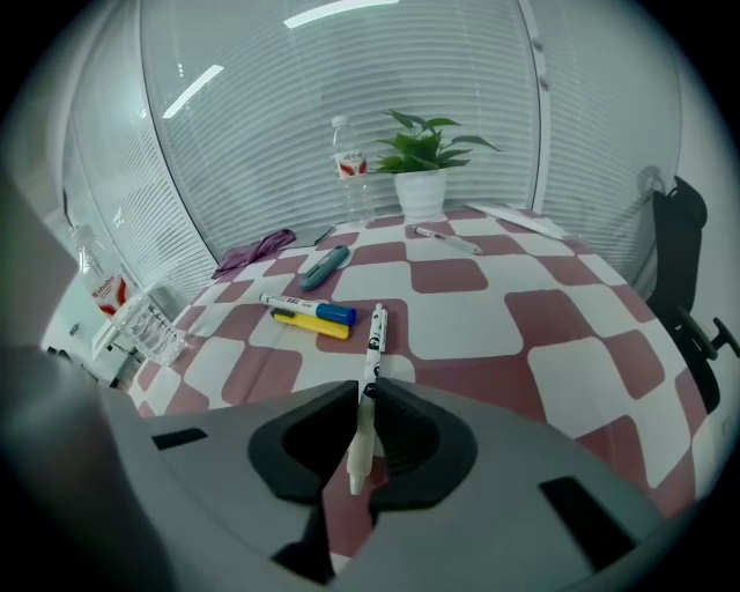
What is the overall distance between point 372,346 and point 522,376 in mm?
114

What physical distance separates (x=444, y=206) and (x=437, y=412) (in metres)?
0.45

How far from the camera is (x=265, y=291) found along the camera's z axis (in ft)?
0.83

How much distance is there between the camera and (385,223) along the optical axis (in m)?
0.36

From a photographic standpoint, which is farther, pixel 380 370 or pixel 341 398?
pixel 380 370

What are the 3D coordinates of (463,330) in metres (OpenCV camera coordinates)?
(0.079, 0.030, 0.134)

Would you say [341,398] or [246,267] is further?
[246,267]

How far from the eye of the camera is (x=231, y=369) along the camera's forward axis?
148 millimetres

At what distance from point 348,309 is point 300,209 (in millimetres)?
430

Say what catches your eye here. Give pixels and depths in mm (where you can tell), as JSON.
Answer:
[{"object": "clear glass holder", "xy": [148, 328]}, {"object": "blue-capped white marker", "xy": [302, 306], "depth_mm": 179}, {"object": "white pen", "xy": [370, 346], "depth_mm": 136}, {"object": "potted plant", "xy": [419, 174], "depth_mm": 255}, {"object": "teal pen", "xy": [324, 266], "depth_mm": 241}, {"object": "yellow marker", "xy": [313, 326], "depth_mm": 165}]

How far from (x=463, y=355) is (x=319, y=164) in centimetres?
49.3

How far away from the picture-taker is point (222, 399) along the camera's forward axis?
12.2cm

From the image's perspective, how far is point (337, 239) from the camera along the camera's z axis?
1.146ft

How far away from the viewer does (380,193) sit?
0.41 m

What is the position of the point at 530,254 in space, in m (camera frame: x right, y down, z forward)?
(0.222, -0.054, 0.187)

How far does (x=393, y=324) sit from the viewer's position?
15.6 centimetres

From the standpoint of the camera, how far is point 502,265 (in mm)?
184

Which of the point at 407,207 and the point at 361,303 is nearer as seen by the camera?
the point at 361,303
